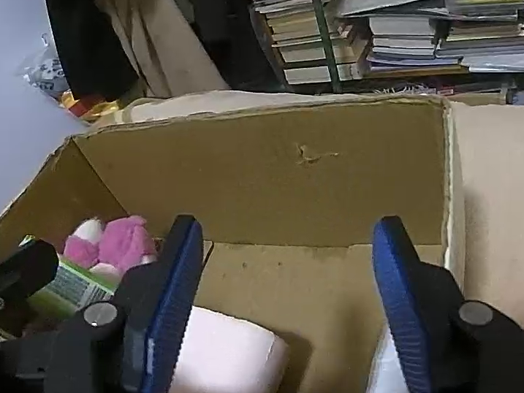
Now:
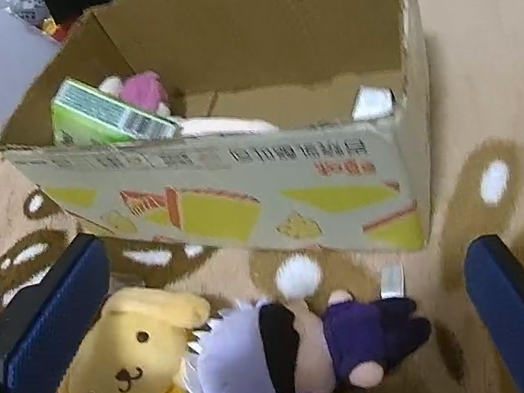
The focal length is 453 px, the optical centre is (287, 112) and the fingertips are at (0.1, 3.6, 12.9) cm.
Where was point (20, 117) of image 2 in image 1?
out of view
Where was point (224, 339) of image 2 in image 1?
out of view
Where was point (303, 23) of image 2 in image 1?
[317, 187]
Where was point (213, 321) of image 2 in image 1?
out of view
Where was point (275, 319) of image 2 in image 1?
out of view
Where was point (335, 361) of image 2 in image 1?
out of view
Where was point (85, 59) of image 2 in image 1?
[60, 199]
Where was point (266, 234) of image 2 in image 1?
out of view
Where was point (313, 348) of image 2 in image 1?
out of view
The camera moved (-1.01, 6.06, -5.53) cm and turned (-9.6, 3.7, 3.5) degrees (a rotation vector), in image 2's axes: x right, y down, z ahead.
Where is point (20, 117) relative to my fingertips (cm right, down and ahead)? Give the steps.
In image 1: out of view, so can't triangulate
Depth ≈ 26.3 cm
Right of the camera ≈ -17.7 cm
Down from the camera ≈ 0.3 cm
Offset = (right, down, depth) − fingertips = (-17.7, 0.3, 26.3) − (0.1, 3.6, 12.9) = (-17.8, -3.3, 13.4) cm
Would the fingertips close on that exact spot? no
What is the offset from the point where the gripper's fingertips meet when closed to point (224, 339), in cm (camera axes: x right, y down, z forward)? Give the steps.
In image 1: out of view, so can't triangulate
Depth ≈ 18.4 cm
Right of the camera ≈ -2.8 cm
Down from the camera ≈ 10.2 cm
Offset = (right, down, depth) − fingertips = (-2.8, 10.2, 18.4) − (0.1, 3.6, 12.9) = (-2.9, 6.6, 5.5) cm
Would the fingertips close on that exact spot? no
